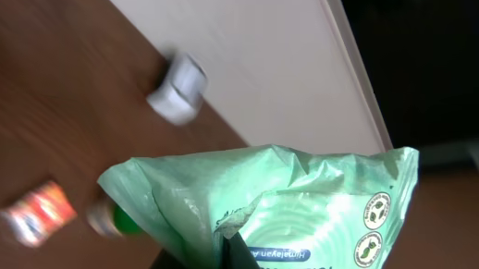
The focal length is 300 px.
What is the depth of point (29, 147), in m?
0.430
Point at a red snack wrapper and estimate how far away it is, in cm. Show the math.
Position in the image: (42, 212)
Edges: (26, 195), (53, 231)
Size in pixels = √((53 − 26)² + (231 − 195)²) = 45 px
True size ≈ 6.6 cm
Distance = focal length × true size ÷ size in pixels = 300 × 6.6 ÷ 45 = 44.0 cm
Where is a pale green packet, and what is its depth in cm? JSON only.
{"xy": [313, 207], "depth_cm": 9.9}
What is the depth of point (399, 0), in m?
0.560
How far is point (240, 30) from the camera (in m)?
0.631
